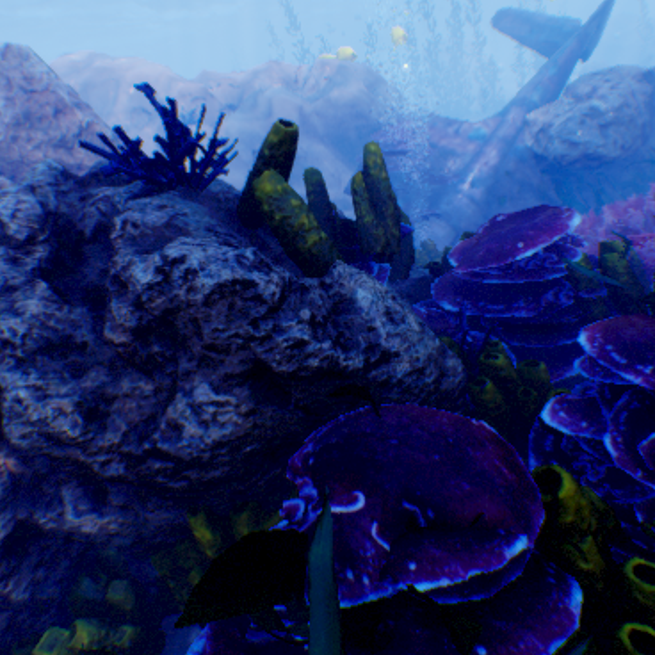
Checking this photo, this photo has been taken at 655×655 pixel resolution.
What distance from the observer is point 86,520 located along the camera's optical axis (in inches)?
107

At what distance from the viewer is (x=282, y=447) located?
8.66 feet

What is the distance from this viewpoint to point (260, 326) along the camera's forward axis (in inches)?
88.7

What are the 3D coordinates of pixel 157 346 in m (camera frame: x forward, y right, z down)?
(2.44, -0.71, 0.06)

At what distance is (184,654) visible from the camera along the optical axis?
124 inches

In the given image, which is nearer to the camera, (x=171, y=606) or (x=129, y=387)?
(x=129, y=387)

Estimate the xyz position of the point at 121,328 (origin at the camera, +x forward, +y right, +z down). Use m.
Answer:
(2.44, -0.87, -0.01)

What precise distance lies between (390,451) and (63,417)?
133 centimetres

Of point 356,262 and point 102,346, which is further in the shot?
point 356,262

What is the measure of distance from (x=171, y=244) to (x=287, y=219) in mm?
533

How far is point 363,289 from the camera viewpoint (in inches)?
98.9

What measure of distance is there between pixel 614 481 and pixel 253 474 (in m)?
1.49

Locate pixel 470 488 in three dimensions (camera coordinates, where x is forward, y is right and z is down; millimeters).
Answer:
(1759, 431, 471)

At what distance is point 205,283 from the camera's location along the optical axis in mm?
2213

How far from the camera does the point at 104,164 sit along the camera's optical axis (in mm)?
3062

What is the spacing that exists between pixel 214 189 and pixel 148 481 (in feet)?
4.86

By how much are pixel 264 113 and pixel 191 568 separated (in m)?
11.7

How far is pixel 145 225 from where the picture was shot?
2484 millimetres

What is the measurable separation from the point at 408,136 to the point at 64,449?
35.8 feet

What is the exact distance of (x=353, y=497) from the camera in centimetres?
177

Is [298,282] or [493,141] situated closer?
[298,282]

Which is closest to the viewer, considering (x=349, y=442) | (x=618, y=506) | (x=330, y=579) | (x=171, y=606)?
(x=330, y=579)

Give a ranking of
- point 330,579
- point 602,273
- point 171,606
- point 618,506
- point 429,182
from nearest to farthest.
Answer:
1. point 330,579
2. point 618,506
3. point 171,606
4. point 602,273
5. point 429,182
